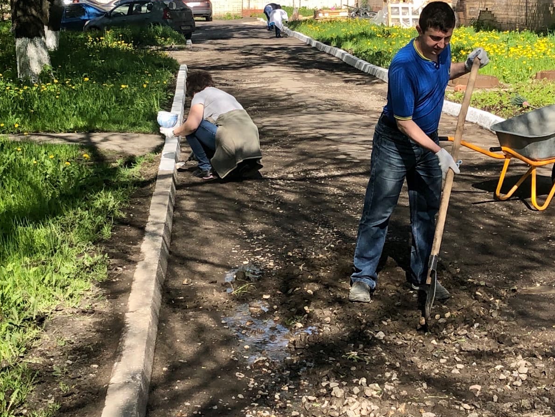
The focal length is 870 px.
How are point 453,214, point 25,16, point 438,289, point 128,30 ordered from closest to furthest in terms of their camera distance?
1. point 438,289
2. point 453,214
3. point 25,16
4. point 128,30

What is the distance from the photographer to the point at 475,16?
28991 millimetres

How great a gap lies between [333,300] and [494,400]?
1457mm

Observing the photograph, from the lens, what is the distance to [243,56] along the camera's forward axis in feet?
81.8

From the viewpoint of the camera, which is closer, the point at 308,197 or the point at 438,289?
the point at 438,289

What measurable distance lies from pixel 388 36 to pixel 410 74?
20633mm

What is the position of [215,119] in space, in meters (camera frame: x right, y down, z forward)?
(-0.60, -0.86, 8.48)

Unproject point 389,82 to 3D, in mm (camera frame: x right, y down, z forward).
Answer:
(638, -716, 4898)

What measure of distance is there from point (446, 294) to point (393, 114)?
3.61 ft

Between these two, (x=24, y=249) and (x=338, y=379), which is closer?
(x=338, y=379)

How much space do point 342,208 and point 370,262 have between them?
2156 millimetres

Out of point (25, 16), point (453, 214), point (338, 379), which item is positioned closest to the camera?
point (338, 379)

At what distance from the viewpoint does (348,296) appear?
5262mm

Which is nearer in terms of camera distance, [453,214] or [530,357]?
[530,357]

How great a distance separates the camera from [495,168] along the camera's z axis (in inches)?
359

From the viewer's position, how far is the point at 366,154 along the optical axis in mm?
9824

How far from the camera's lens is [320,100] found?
48.9 feet

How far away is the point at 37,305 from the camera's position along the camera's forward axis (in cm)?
475

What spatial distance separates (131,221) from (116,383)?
9.34ft

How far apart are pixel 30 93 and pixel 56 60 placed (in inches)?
228

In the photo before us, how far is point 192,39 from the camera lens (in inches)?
1295

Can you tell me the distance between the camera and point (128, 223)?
6.62 metres

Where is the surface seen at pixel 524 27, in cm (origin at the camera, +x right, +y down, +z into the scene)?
(716, -523, 2467)
